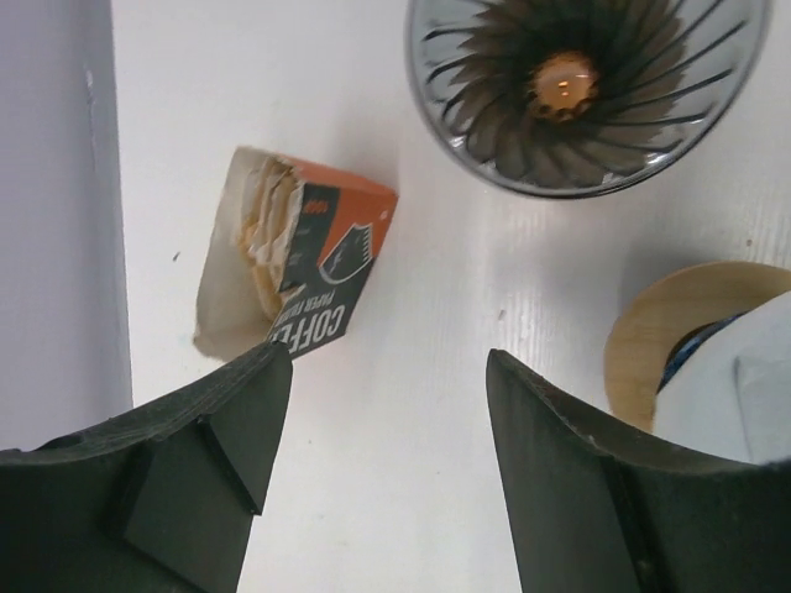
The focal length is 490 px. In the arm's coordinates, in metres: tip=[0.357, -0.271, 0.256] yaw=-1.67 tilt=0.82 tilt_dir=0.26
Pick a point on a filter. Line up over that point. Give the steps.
Filter: pixel (556, 98)
Spot straight below the gripper: (508, 282)
Gap right in the picture ≈ 0.039 m
Gap up in the picture ≈ 0.099 m
Picture right, in the arm's axes = (cos(yaw), sin(yaw)) = (cos(-1.67), sin(-1.67)) = (-0.099, -0.995)
Picture up, in the arm's axes = (-sin(yaw), cos(yaw)) = (0.995, -0.099)
Move = gap right · picture right + gap up · picture up = 0.039 · (-0.099, -0.995) + 0.099 · (0.995, -0.099) = (0.095, -0.049) m
Goal = tip + move = (0.357, -0.271) + (0.095, -0.049) = (0.452, -0.320) m
Length of the move = √(0.095² + (-0.049)²) = 0.107 m
Lined up already (within 0.02 m)? 0.107 ≥ 0.02, so no
